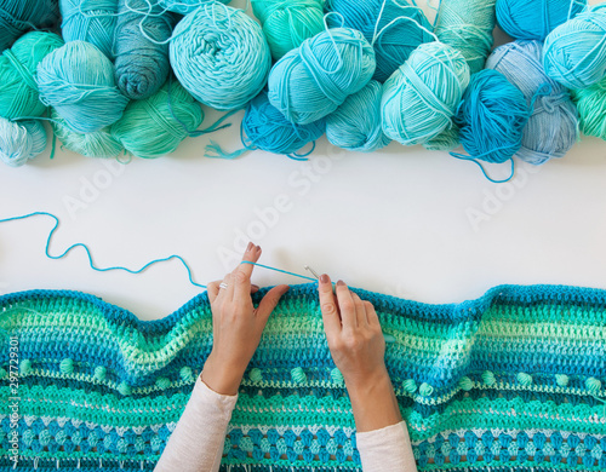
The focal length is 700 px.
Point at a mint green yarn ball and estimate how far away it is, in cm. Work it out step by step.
Pixel: (158, 122)
Opposite edges: (121, 143), (195, 101)
Size in pixels = sqrt((195 - 121)**2 + (143 - 101)**2) = 85 px
Real size ~ 10.0 cm
Depth = focal length * real size / size in pixels = 700 * 10.0 / 85 = 82.4 cm
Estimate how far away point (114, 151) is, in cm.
85.9
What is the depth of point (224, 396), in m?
0.81
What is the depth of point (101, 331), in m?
0.85
